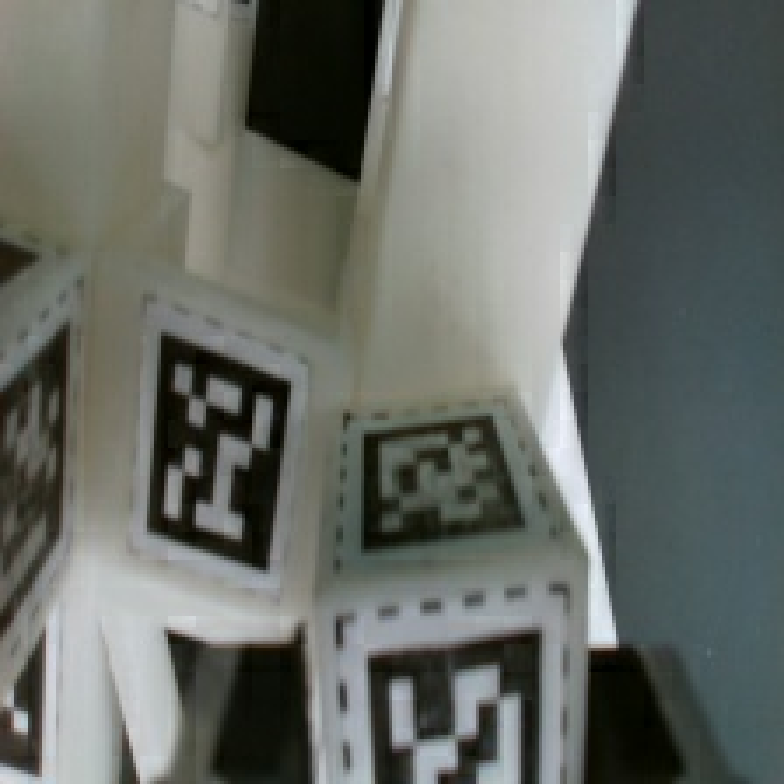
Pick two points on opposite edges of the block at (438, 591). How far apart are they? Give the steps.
Real size: about 2.8 cm
Edge pixels: (320, 591), (586, 591)
Size in the image = 586 - 320 = 266 px
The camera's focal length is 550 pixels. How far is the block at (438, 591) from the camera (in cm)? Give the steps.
Depth = focal length * real size / size in the image = 550 * 2.8 / 266 = 5.8 cm
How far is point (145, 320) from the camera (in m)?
0.078
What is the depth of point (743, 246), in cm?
19.1
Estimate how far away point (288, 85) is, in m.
0.173
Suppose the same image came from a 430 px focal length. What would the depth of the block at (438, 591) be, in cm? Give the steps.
Depth = focal length * real size / size in the image = 430 * 2.8 / 266 = 4.5 cm
